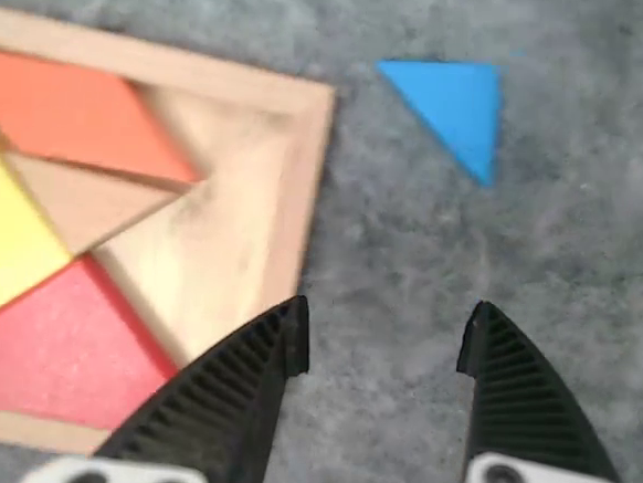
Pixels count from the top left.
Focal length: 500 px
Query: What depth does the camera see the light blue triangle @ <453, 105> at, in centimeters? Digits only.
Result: 14.0
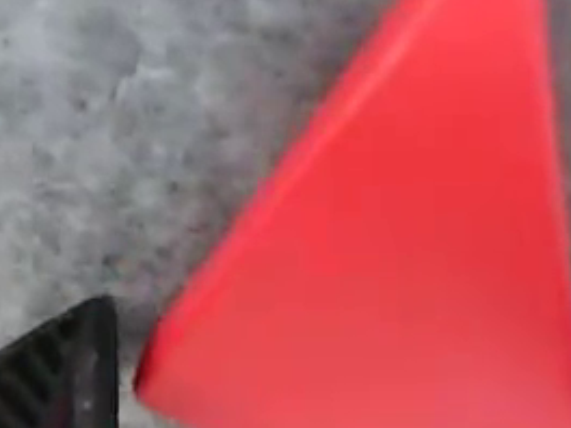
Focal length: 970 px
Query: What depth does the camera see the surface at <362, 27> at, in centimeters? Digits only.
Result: 9.6
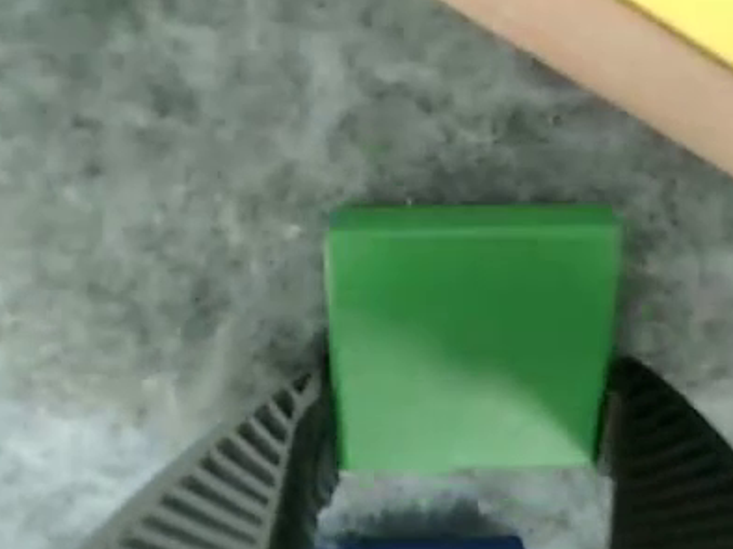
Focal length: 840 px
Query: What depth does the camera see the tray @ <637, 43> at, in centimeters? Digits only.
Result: 8.8
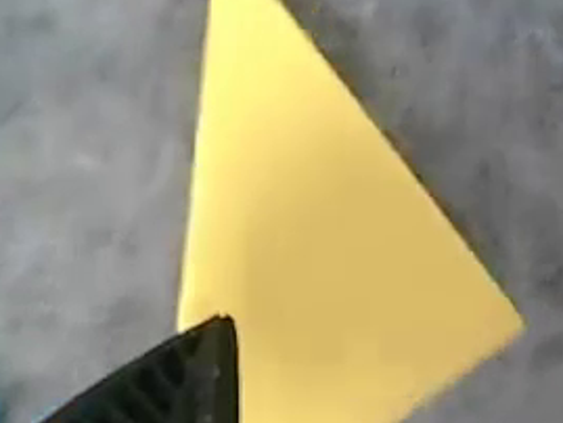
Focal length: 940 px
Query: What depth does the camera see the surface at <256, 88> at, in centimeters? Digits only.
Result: 12.9
